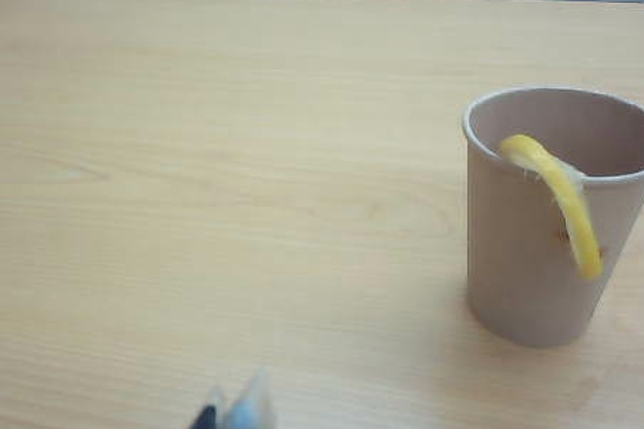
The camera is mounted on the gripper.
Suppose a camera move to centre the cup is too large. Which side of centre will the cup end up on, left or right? left
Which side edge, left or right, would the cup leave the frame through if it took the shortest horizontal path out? right
